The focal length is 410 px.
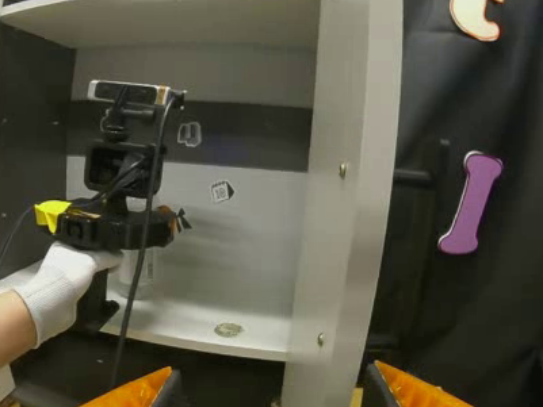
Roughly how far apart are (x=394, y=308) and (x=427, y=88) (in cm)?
59.7

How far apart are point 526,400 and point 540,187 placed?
693 mm

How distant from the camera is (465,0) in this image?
31.99 inches

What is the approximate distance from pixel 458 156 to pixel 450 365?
62.2cm

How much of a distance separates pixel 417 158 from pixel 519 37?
0.505 metres

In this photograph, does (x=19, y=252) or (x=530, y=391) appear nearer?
(x=19, y=252)

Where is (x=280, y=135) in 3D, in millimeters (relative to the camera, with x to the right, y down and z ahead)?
(15, -118, 626)

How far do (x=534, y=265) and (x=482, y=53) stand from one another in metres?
0.624

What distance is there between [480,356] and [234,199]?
83.2cm

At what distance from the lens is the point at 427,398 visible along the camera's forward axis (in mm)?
111

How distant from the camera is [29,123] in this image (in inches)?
22.18

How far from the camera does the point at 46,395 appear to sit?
19.96 inches

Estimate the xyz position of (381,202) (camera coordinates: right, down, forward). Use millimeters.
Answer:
(49, -1, 178)

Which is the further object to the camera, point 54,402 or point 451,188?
point 451,188

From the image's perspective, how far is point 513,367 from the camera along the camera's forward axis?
0.915m

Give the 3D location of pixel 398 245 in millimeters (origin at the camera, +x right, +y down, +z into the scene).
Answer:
(292, 105, 905)

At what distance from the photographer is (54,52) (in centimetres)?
57.9

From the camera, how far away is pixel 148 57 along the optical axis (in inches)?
24.36

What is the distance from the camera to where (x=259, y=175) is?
2.091 feet

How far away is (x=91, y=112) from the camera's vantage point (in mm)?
643

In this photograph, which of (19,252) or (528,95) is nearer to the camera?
(19,252)
